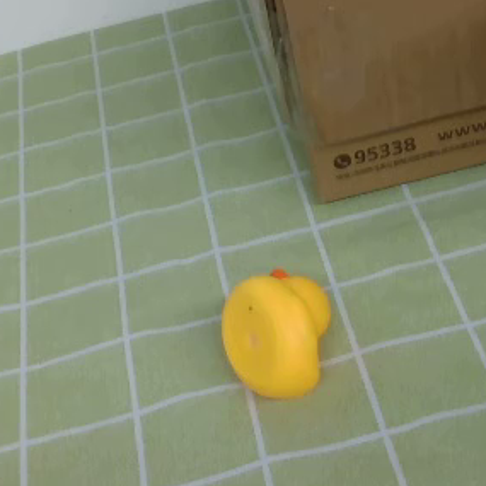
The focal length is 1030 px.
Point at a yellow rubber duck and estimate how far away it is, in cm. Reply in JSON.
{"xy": [277, 312], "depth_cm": 40.7}
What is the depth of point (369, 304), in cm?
45.2
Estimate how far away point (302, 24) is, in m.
0.429
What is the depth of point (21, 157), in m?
0.583
